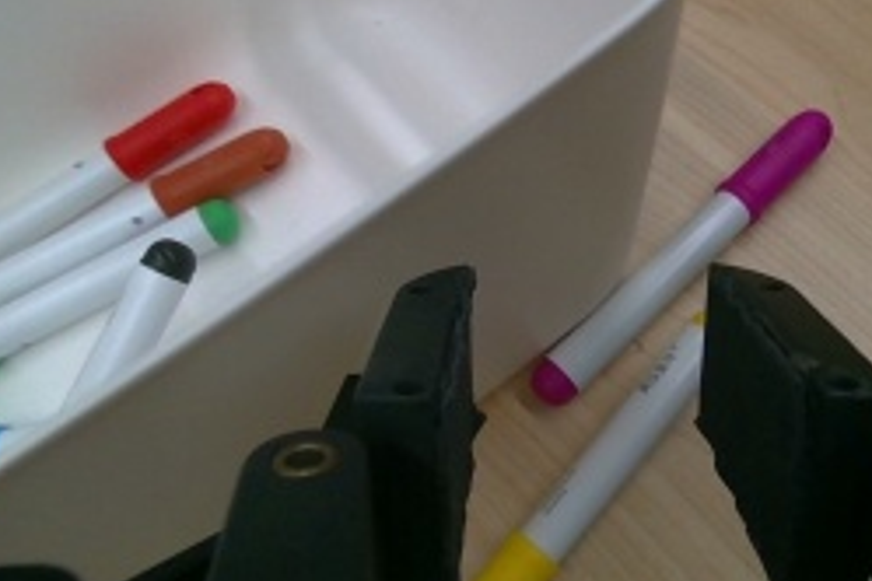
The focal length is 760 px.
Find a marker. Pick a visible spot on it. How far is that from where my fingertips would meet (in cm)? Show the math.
Where the fingertips would meet: at (584, 317), depth ≈ 11.2 cm
Marker: at (590, 348), depth ≈ 23.0 cm
Forward = object depth - fingertip depth = 23.0 - 11.2 = 11.8 cm
Right of the fingertips ≈ 1.1 cm
Down from the fingertips ≈ 1.6 cm
Distance = √(forward² + right² + down²) = √(11.8² + 1.1² + 1.6²) = 12.0 cm
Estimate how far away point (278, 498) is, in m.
0.064
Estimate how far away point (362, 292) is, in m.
0.119
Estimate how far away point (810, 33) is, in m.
0.285
